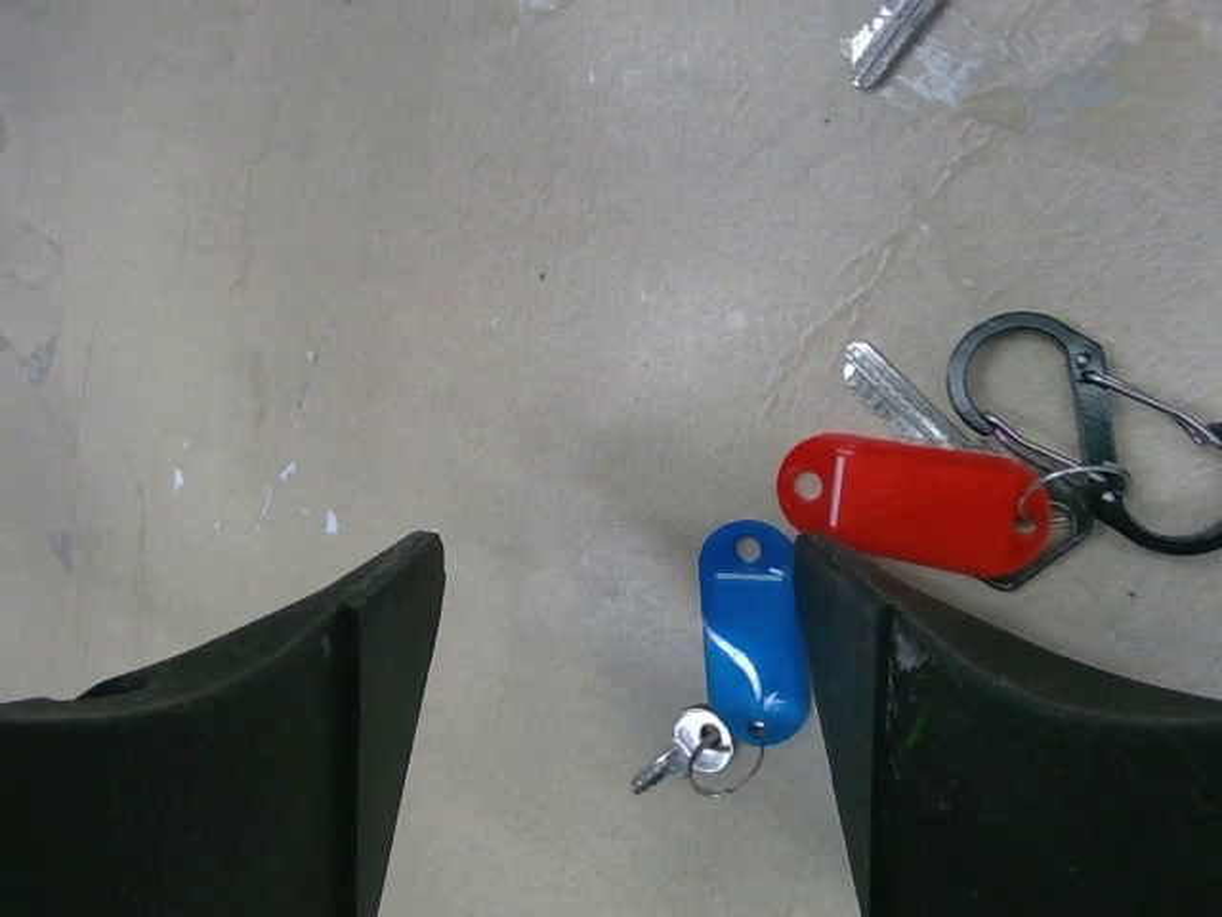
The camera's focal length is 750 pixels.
Operator: Rotate this image 180 degrees: would the black carabiner then appear lower than the small silver key at (694, 725)?
Robot: yes
Operator: If the black carabiner is the target, which direction of camera turn would correct the aim, left or right?
Robot: right
Operator: If this photo were rotated 90 degrees clockwise, would the black carabiner end up below or above the blue tag at (757, 673)?
Robot: below
Operator: Would it be wrong to deny that the red-tagged key at (902, 501) is to the left of the small silver key at (694, 725), from the camera's perspective?
Robot: no
